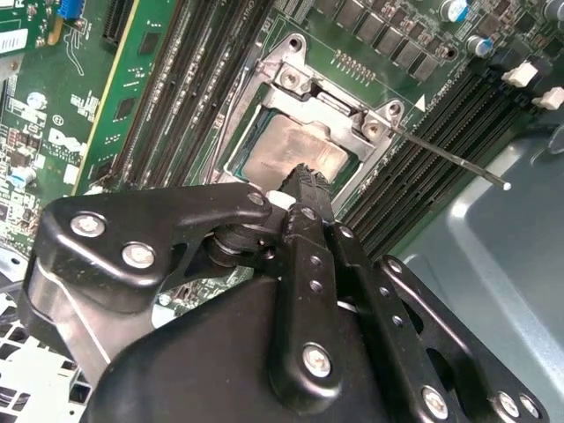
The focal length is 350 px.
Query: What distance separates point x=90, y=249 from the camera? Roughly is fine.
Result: 64 mm.
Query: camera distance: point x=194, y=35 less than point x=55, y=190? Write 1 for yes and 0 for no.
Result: 1
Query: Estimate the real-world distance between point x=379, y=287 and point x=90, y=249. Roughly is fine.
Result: 71 mm.
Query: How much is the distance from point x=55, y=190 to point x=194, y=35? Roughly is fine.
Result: 118 mm.
